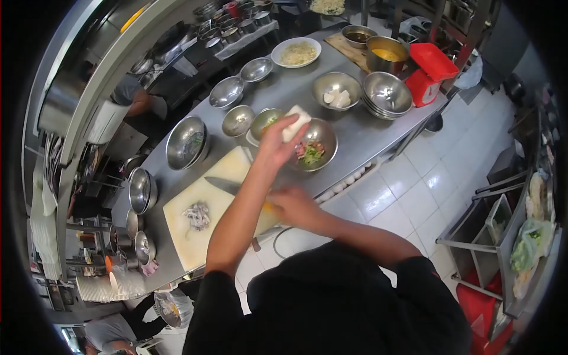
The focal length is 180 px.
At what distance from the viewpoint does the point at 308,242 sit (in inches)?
45.94

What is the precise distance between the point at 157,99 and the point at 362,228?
1.35m

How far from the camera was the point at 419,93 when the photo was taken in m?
0.47

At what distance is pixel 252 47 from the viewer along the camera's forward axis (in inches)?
61.22

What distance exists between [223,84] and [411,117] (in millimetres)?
767

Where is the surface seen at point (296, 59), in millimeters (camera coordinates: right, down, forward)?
(30, -493, 617)

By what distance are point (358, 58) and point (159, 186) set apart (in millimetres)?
1069

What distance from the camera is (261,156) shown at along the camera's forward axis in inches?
14.00

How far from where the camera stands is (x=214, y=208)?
1.932 ft

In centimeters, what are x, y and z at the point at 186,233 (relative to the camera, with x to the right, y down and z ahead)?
(-38.6, 19.9, 58.3)

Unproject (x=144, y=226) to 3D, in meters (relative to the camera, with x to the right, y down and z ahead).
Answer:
(-0.714, 0.225, 0.665)

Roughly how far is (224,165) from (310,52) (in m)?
0.58

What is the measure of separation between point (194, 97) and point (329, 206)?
1806 mm

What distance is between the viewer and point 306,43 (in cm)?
61.8

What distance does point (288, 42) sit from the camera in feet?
2.11

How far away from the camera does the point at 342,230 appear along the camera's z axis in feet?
1.10

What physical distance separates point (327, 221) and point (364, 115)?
41.8 centimetres

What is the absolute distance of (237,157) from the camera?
61.2 centimetres
